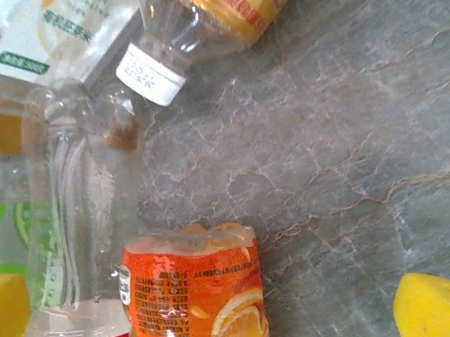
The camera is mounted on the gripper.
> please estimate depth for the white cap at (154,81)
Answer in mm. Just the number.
165
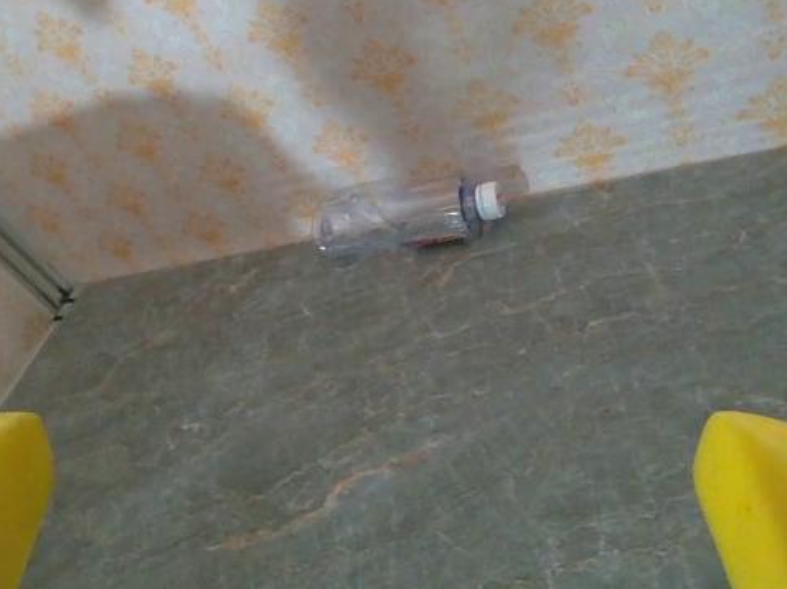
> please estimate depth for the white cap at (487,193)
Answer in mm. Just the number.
549
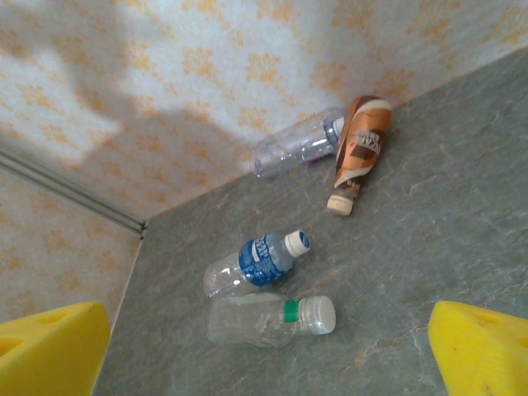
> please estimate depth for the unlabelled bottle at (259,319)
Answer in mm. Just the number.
387
